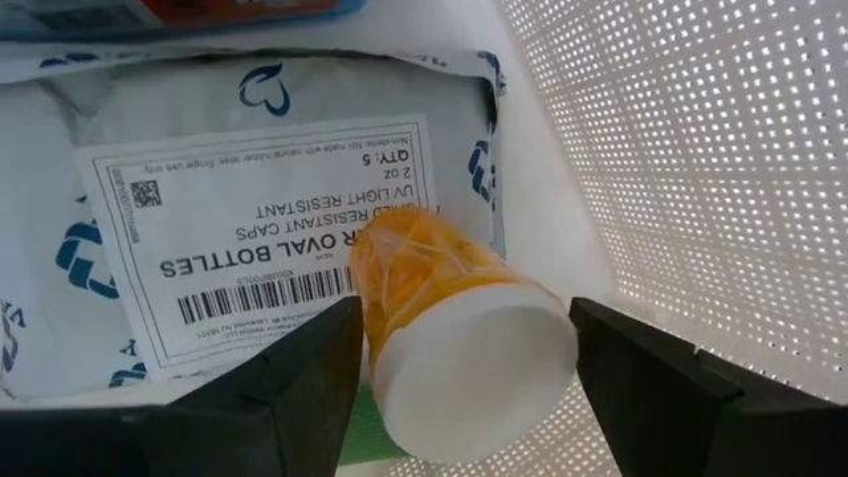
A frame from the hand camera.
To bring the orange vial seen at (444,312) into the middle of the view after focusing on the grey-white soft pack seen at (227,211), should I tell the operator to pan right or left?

right

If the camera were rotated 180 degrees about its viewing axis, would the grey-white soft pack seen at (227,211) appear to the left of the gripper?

no

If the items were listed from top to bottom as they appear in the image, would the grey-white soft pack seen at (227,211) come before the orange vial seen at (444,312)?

yes

